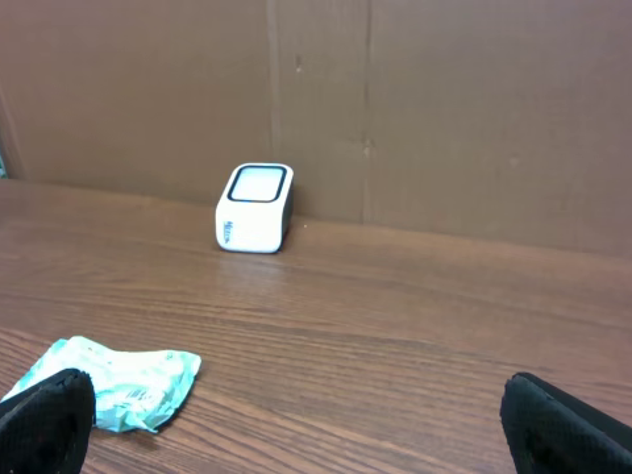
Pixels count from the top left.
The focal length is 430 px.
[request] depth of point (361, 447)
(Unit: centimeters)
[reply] Approximately 29.8 centimeters
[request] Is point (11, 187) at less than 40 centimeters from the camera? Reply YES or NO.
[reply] NO
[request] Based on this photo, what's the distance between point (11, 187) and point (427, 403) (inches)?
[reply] Approximately 35.2 inches
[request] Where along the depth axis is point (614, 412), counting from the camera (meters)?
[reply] Approximately 0.327 meters
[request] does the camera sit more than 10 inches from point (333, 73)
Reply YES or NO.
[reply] YES
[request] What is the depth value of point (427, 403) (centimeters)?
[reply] Approximately 33.5 centimeters
